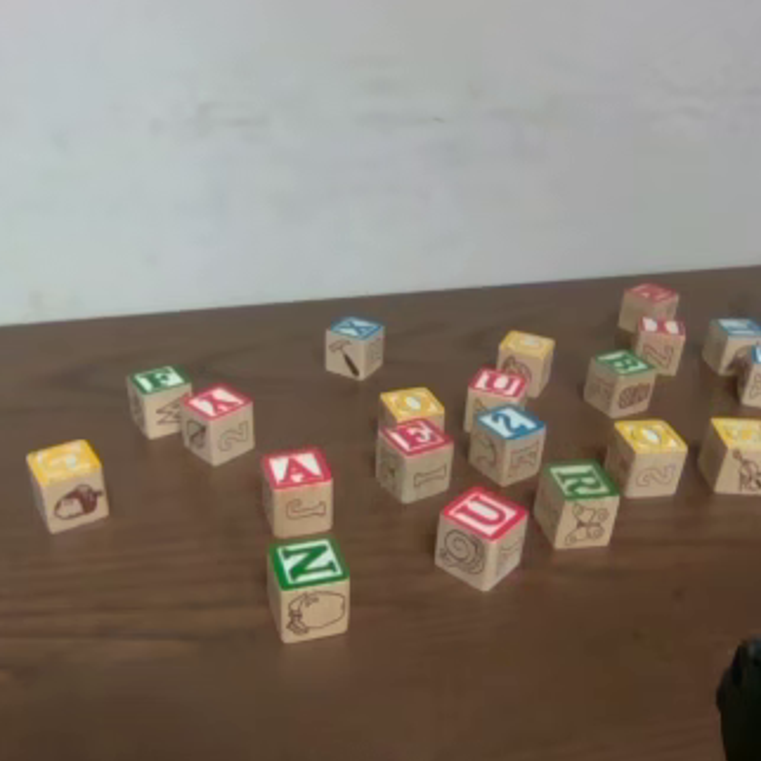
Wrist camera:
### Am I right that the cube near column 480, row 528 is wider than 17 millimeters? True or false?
True

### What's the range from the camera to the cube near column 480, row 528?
Around 336 millimeters

